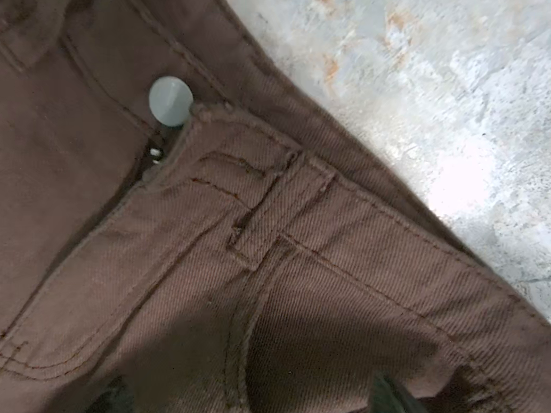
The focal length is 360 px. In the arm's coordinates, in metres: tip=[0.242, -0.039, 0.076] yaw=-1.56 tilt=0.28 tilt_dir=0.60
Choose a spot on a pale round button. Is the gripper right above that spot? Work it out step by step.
Pale round button: pixel (169, 99)
Going straight down, the gripper lands at: (269, 279)
Error right in the picture ≈ -0.041 m
Error up in the picture ≈ 0.069 m
Picture right, in the arm's axes = (cos(yaw), sin(yaw)) = (cos(-1.56), sin(-1.56)) = (0.011, -1.000)
Picture up, in the arm's axes = (-sin(yaw), cos(yaw)) = (1.000, 0.011)
Move = error right × picture right + error up × picture up = -0.041 × (0.011, -1.000) + 0.069 × (1.000, 0.011) = (0.069, 0.042) m
Goal = tip + move = (0.242, -0.039) + (0.069, 0.042) = (0.311, 0.003) m
Distance to move = √(0.069² + 0.042²) = 0.081 m
Lined up (within 0.02 m)? 0.081 ≥ 0.02, so no
